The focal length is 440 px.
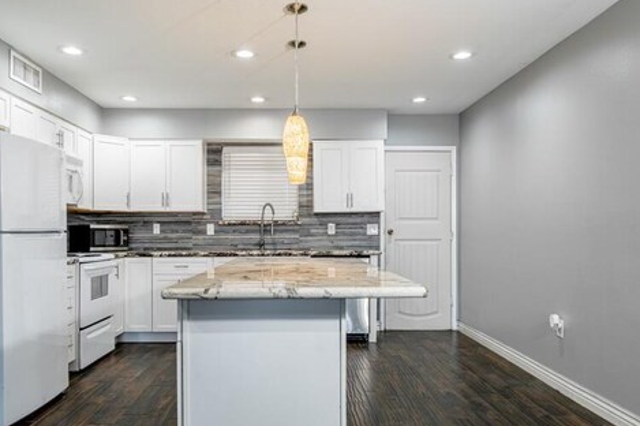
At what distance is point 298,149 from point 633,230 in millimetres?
1900

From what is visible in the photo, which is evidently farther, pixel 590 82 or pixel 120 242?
pixel 120 242

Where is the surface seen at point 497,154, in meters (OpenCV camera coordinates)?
(1.65, -0.53, 4.15)

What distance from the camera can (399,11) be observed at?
108 inches

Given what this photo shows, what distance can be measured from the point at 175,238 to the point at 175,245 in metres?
0.08

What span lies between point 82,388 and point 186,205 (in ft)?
7.02

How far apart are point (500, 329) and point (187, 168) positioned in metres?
3.51

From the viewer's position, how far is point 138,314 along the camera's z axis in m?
4.35

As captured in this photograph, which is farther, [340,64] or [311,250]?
[311,250]

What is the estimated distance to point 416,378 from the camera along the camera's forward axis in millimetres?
3248

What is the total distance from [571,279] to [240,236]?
10.7 ft

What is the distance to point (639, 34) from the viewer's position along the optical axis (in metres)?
2.46

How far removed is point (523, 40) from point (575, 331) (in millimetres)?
2030

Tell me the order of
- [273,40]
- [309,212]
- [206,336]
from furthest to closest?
[309,212] > [273,40] > [206,336]

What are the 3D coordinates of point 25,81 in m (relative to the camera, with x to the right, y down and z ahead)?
(-2.22, -0.98, 3.34)

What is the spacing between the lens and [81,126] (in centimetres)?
424

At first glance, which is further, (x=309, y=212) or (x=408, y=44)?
(x=309, y=212)

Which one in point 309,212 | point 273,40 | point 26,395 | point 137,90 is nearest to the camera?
point 26,395

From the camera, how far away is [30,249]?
8.52 feet

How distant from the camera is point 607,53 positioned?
8.86 feet

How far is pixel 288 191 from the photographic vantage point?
5010 millimetres

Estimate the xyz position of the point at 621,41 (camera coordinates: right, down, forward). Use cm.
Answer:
(172, -97, 259)

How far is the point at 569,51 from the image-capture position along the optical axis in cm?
309
